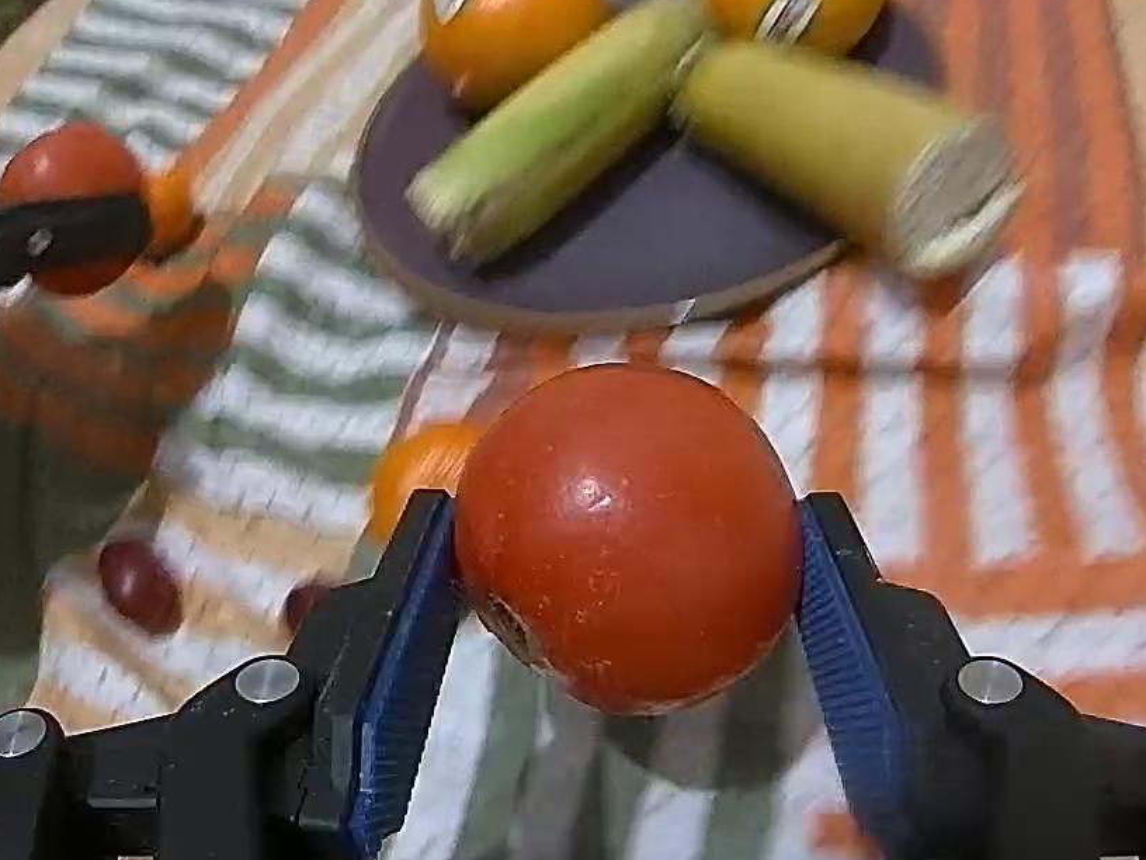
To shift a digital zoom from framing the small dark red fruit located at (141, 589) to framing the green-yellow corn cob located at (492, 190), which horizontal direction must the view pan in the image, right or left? right
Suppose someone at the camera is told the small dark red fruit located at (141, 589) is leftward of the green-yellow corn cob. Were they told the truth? yes
